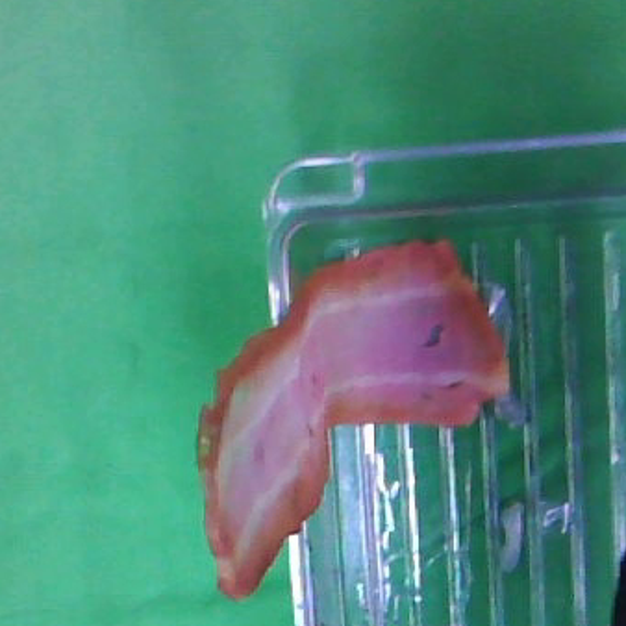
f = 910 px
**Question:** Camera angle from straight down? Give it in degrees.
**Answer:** 6°

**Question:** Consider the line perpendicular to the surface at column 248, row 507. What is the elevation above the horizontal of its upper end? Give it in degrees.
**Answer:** 16°

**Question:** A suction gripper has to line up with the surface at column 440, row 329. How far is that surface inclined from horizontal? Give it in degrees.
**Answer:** 2°

